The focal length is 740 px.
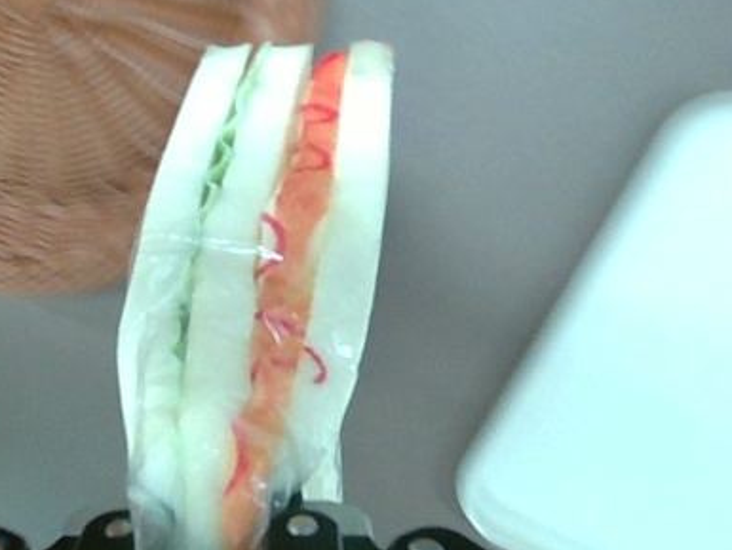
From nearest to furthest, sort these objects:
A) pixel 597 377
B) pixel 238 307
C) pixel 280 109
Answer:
1. pixel 238 307
2. pixel 280 109
3. pixel 597 377

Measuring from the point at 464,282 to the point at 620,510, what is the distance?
0.513ft

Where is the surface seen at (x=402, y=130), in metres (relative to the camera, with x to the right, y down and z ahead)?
(0.018, -0.074, 0.378)

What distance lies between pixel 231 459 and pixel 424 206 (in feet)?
0.88

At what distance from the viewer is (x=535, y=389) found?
41.2cm

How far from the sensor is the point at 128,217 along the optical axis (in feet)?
1.19

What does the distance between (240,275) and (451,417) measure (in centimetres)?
28.8

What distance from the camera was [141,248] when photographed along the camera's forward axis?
156 millimetres

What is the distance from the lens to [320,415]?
0.15 metres

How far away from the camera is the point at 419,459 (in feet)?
1.40

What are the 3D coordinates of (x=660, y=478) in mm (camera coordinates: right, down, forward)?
(158, 110, 425)

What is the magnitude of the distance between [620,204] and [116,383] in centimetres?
29.0

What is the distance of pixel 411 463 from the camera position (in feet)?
1.40

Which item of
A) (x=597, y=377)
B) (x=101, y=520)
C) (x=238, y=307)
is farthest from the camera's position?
(x=597, y=377)

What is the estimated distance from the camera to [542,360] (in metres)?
0.41

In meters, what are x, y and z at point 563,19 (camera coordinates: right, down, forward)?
(0.096, -0.125, 0.364)

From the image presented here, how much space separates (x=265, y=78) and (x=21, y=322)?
298 millimetres

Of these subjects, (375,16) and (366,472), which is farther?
(366,472)

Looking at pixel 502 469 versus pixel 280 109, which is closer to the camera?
pixel 280 109

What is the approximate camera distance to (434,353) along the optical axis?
40.9 cm

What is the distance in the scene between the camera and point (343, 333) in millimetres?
152

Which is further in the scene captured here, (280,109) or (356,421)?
(356,421)

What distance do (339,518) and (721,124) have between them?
0.33m
